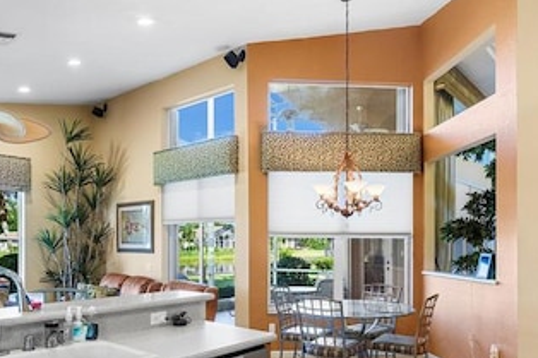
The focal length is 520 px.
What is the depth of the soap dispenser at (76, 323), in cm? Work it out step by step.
Endpoints: (75, 306), (75, 341)
Physical size ~ 16.5 cm
Size in pixels = 341 - 306 = 35 px
Distance from the camera = focal length * physical size / size in pixels = 520 * 16.5 / 35 = 245.1 cm
